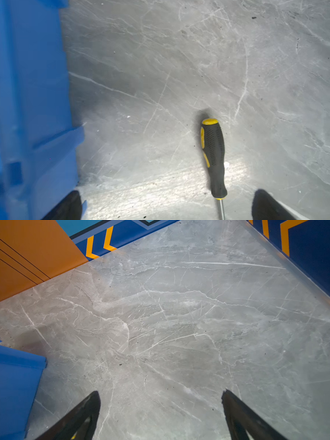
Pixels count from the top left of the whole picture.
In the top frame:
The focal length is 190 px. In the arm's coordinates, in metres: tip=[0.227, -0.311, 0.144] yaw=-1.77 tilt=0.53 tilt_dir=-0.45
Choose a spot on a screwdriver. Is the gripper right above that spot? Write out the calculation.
Screwdriver: pixel (214, 161)
Where the gripper would land: (152, 145)
Offset right in the image ≈ 0.066 m
Offset up in the image ≈ -0.013 m
Image right, in the arm's axes = (cos(yaw), sin(yaw)) = (cos(-1.77), sin(-1.77)) = (-0.198, -0.980)
Image up, in the arm's axes = (-sin(yaw), cos(yaw)) = (0.980, -0.198)
Move = offset right × image right + offset up × image up = 0.066 × (-0.198, -0.980) + (-0.013) × (0.980, -0.198) = (-0.026, -0.062) m
New position = tip + move = (0.227, -0.311) + (-0.026, -0.062) = (0.201, -0.373) m
Length of the move = √((-0.026)² + (-0.062)²) = 0.067 m
Lined up (within 0.02 m)? 0.067 ≥ 0.02, so no
